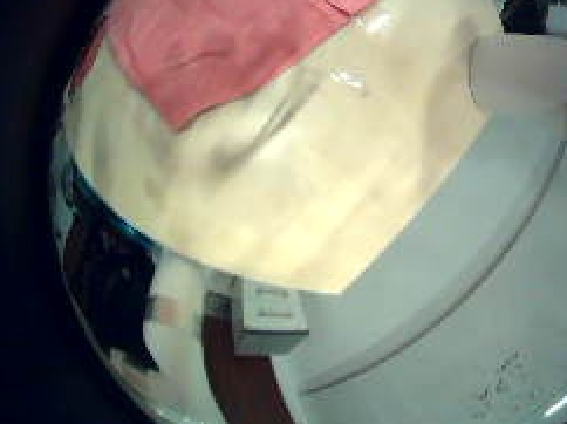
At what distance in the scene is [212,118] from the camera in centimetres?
18.8

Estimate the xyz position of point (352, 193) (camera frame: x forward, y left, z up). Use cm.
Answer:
(25.1, -10.2, 2.7)

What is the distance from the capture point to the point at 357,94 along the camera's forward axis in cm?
16.9

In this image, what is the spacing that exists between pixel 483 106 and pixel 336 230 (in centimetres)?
37.2

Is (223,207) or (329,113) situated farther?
(223,207)

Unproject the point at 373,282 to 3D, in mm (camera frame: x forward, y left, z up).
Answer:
(780, -412, -369)

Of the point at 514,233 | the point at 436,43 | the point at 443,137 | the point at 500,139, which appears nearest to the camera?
the point at 436,43

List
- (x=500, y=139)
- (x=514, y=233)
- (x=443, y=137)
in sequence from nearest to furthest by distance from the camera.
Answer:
(x=443, y=137) < (x=514, y=233) < (x=500, y=139)

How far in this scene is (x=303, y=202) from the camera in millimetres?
255

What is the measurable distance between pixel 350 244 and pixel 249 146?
0.787 ft

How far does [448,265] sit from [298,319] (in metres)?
0.898

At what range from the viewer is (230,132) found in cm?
19.7

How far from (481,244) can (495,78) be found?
2.042ft

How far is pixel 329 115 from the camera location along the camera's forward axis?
186 mm

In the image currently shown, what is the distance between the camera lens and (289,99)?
0.177 metres

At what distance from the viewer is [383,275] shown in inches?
29.30

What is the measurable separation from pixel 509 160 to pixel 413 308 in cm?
78.4

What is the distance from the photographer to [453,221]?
0.493 m

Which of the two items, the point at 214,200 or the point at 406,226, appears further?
the point at 406,226

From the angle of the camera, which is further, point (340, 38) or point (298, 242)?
point (298, 242)

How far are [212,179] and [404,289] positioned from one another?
0.810 m

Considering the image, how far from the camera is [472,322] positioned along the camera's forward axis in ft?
1.091

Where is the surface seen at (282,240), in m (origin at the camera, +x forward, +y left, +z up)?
(0.292, 0.003, -0.044)
